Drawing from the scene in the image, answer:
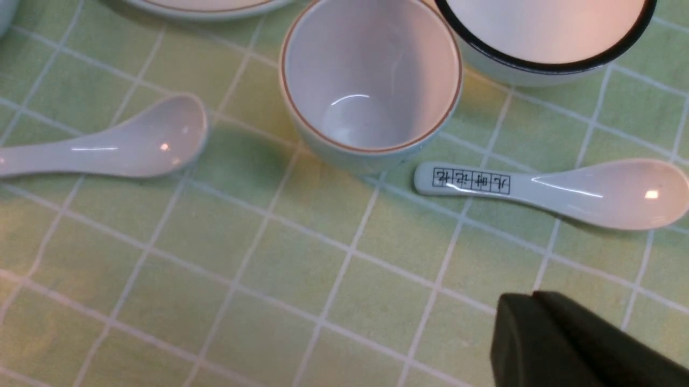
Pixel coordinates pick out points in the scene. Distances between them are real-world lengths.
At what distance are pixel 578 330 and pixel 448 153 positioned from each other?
0.19 meters

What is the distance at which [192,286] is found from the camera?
26.5cm

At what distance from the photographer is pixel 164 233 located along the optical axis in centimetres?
26.8

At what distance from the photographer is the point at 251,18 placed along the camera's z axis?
289 mm

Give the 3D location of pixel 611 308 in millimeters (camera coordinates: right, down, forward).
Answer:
(146, 59, 267)

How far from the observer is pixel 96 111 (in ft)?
0.92

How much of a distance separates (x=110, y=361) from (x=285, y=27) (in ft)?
0.69

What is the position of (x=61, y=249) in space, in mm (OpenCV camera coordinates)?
(-154, 27, 268)

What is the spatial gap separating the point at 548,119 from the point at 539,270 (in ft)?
0.29

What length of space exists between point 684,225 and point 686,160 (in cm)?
3.9

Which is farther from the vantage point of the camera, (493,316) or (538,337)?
(493,316)

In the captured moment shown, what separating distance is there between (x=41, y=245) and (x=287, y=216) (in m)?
0.14

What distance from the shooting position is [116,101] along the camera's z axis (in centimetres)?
28.0

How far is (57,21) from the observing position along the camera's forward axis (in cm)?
28.5

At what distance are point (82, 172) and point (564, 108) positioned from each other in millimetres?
278

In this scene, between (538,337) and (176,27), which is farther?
(176,27)

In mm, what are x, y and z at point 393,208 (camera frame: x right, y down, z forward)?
(28, 5, 272)

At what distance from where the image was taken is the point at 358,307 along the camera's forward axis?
264mm

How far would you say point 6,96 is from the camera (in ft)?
0.92

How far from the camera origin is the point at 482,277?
10.51 inches
